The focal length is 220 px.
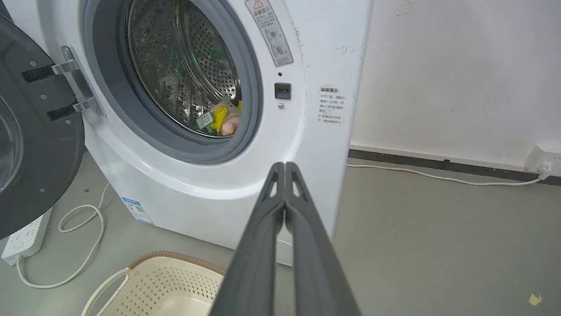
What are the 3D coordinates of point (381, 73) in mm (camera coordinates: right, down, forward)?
(341, -271, 707)

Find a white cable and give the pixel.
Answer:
(438, 178)

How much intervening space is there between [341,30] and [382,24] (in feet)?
1.790

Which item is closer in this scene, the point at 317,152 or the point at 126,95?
the point at 317,152

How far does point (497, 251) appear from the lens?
55.9 centimetres

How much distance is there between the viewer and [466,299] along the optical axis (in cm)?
47.9

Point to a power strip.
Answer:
[24, 234]

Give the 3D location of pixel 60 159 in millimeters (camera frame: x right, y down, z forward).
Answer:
(-441, 9, 412)

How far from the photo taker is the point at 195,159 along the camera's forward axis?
437mm

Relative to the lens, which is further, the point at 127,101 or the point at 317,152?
the point at 127,101

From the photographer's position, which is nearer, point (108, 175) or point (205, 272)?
point (205, 272)

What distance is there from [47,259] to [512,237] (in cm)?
141.0

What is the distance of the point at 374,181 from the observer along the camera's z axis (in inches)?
31.76

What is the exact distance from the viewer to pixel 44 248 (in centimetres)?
65.1

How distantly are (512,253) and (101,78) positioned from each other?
3.523 feet

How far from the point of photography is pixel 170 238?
25.77 inches

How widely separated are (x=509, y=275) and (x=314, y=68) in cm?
73.7

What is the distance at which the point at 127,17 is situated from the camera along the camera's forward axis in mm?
385

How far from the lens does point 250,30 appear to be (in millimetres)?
262
